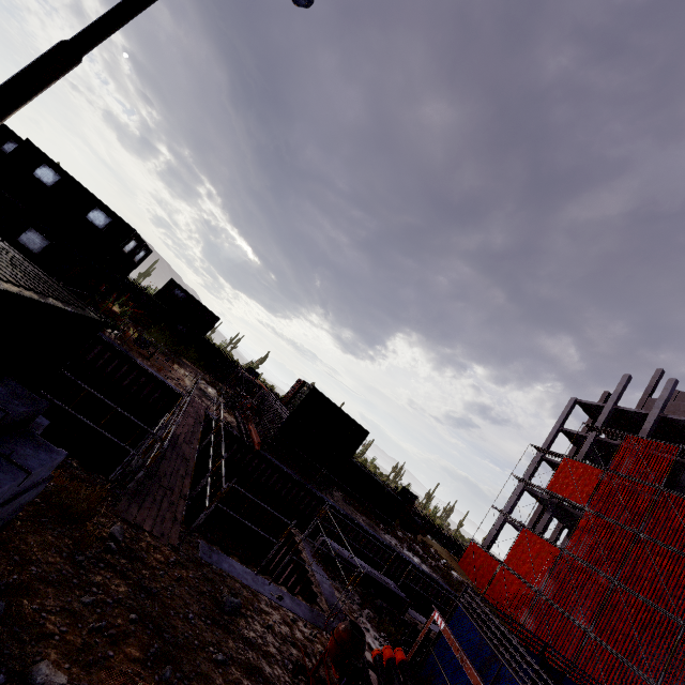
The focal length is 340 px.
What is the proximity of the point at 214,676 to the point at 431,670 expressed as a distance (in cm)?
519

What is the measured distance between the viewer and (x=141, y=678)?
4020 mm

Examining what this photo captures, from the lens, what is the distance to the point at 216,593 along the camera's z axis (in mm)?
6223

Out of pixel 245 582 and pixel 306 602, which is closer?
pixel 245 582

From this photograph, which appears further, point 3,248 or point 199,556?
point 199,556

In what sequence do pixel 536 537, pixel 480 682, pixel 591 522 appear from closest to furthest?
pixel 480 682
pixel 591 522
pixel 536 537

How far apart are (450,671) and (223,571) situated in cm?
507

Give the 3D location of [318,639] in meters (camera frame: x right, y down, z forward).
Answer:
(-0.51, 6.26, 7.22)

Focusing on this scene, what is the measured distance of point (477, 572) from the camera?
1288 inches

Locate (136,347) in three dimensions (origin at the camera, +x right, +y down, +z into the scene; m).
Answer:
(-12.72, 0.30, 21.14)

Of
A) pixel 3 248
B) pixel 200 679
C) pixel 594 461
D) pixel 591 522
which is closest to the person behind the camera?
pixel 200 679

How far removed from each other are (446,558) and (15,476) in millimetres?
38697

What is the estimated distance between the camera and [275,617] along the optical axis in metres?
6.84

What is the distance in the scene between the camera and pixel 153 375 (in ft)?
58.8

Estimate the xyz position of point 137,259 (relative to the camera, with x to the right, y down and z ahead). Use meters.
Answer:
(-13.05, -5.28, 21.81)

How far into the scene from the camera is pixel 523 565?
30156 millimetres

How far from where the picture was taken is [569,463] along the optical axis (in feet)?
109

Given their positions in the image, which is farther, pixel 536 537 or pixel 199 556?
pixel 536 537

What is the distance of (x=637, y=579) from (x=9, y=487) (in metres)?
37.5

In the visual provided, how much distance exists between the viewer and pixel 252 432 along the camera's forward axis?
21281 millimetres

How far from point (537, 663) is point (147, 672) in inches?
407

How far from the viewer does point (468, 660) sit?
625 centimetres

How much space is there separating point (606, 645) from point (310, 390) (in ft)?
86.8
